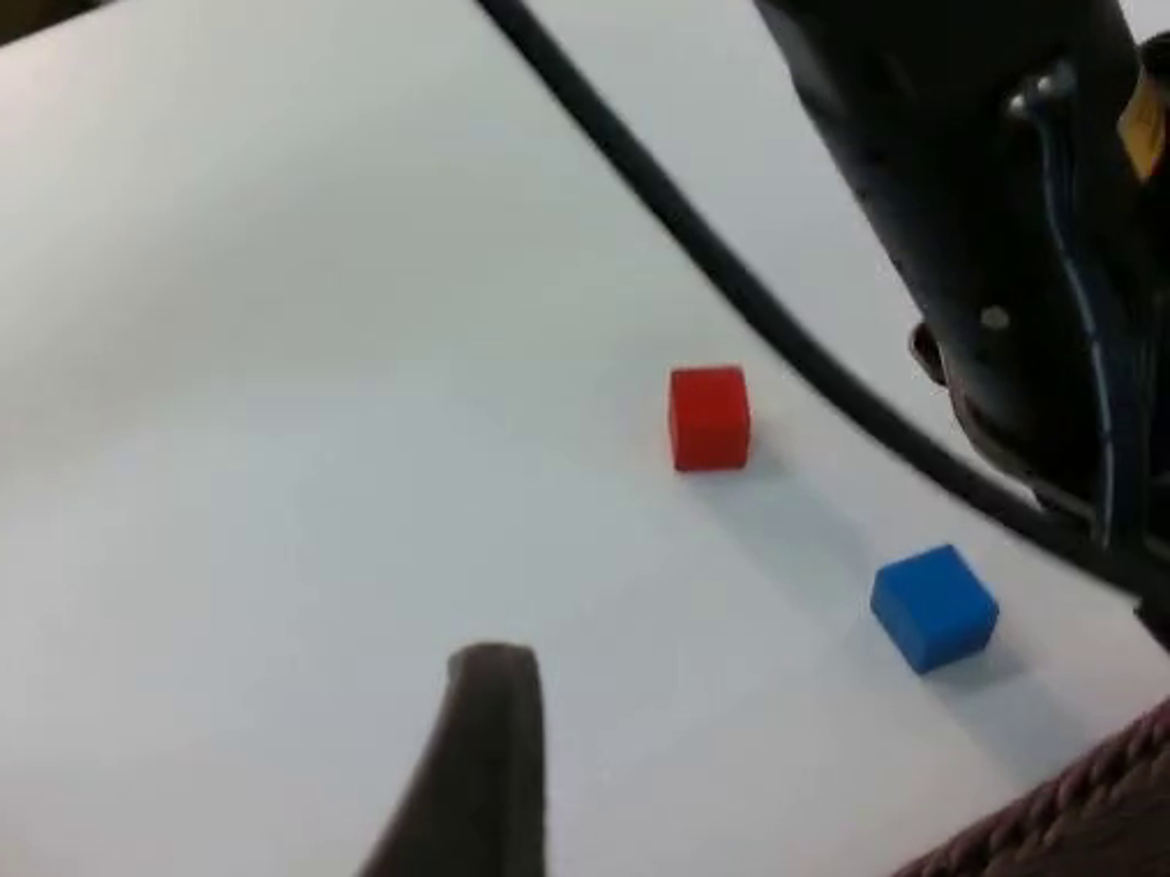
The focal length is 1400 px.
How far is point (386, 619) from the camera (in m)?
0.53
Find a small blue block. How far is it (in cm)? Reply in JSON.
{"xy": [935, 605], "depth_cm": 48.6}
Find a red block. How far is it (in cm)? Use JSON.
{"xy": [709, 414], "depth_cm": 54.6}
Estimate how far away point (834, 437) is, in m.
0.57
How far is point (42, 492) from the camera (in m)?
0.59
